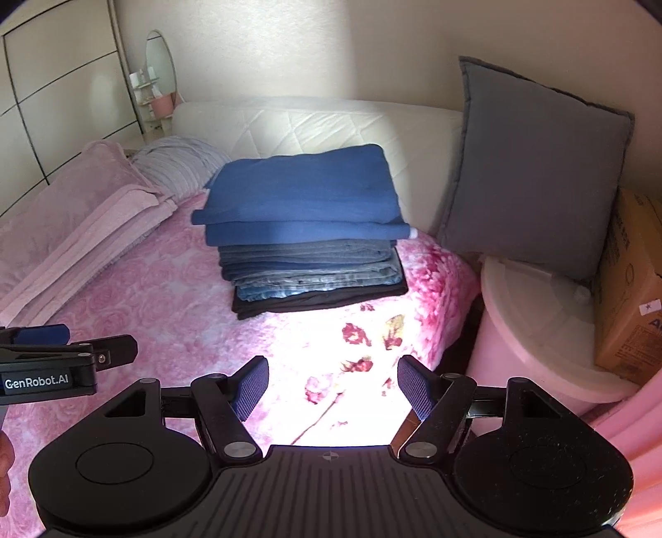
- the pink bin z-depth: 463 millimeters
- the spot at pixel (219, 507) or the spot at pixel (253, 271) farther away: The spot at pixel (253, 271)
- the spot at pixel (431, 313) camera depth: 604 millimeters
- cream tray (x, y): Not found
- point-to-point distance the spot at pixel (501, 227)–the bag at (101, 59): No bag in view
